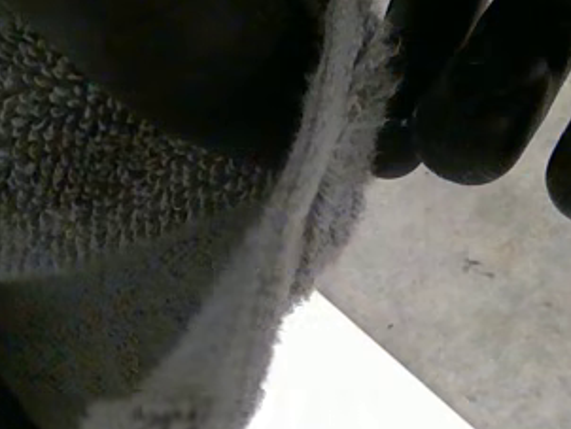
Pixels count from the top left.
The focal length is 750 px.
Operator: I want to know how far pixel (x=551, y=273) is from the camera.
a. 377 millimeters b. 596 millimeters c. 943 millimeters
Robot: b.
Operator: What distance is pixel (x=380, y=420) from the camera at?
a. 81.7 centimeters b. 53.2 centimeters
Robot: b.
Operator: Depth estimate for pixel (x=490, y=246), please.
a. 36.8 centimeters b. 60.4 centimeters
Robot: b.
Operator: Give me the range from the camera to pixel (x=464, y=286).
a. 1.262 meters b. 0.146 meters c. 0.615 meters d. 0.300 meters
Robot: c.
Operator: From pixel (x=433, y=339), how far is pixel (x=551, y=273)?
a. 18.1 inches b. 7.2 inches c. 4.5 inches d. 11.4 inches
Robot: c.
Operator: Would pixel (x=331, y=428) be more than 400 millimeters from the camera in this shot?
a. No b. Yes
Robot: b.
